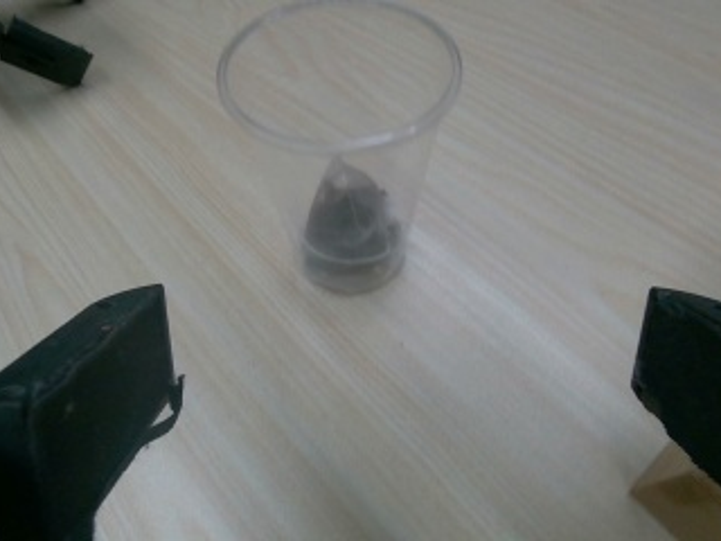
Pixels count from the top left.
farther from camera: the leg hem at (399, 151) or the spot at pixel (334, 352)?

no leg hem in view

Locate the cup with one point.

(343, 145)

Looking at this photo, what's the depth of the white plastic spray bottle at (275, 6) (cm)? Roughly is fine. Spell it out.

no white plastic spray bottle in view

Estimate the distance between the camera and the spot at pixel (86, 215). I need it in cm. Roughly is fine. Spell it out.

twenty-three centimetres

